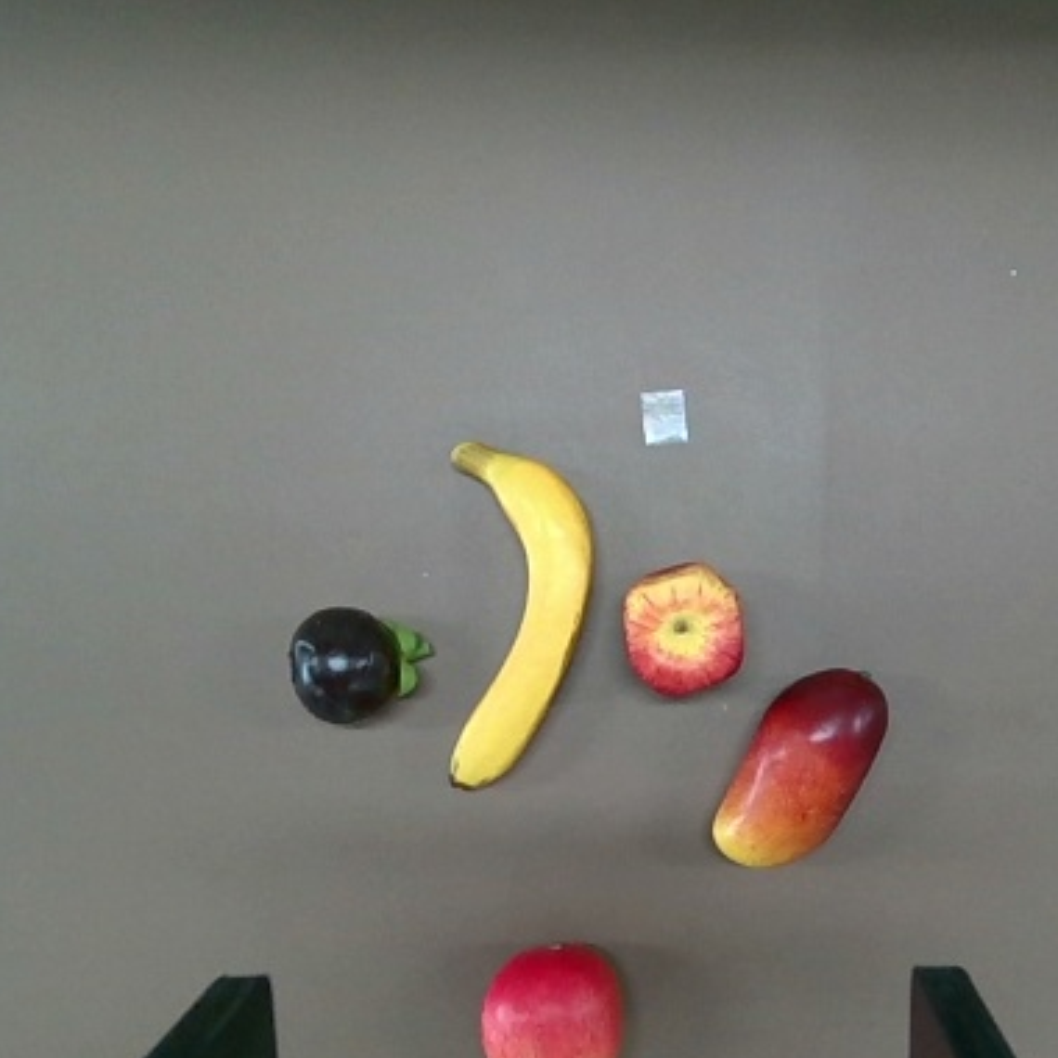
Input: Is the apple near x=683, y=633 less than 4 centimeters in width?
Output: nope
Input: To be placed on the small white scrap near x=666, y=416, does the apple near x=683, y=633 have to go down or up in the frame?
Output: up
